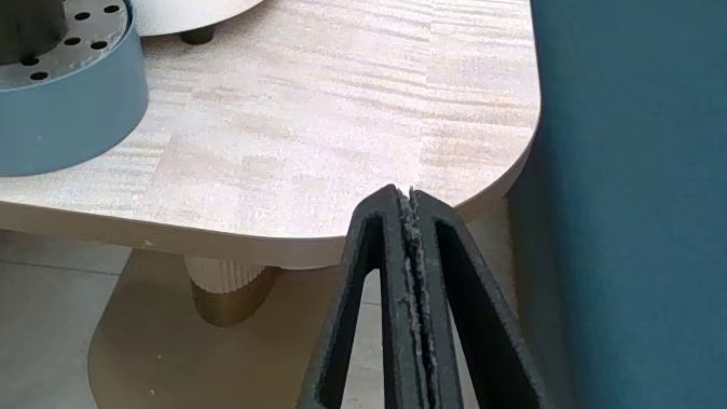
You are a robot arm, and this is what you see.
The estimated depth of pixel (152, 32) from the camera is 408 millimetres.
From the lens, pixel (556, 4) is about 1106 millimetres away.
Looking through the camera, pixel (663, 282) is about 702 millimetres away.
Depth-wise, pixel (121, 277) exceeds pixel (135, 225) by 805 millimetres.
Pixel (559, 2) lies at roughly 1112 millimetres from the camera.
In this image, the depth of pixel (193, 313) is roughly 1076 millimetres.
